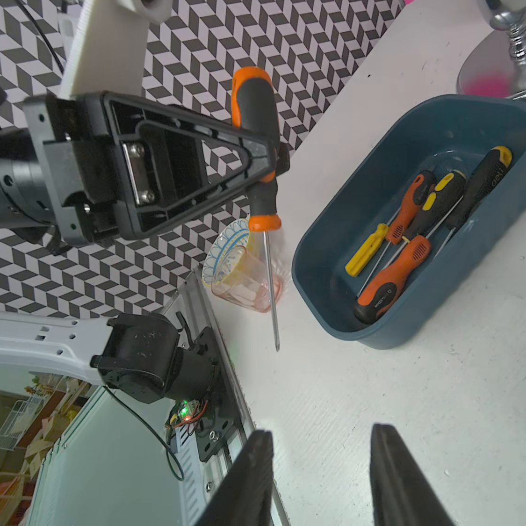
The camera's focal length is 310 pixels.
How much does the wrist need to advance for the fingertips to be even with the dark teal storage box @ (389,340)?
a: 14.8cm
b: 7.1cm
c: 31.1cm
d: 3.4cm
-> a
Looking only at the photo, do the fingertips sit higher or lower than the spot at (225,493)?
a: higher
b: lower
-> a
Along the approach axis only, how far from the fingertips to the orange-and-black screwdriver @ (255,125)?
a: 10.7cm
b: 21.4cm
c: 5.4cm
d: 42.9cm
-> a
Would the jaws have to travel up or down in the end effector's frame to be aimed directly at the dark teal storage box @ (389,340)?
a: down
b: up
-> a
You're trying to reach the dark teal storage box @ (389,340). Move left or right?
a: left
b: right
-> b
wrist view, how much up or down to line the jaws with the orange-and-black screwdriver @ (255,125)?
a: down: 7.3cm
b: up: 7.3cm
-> b
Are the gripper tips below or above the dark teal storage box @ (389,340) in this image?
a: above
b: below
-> b
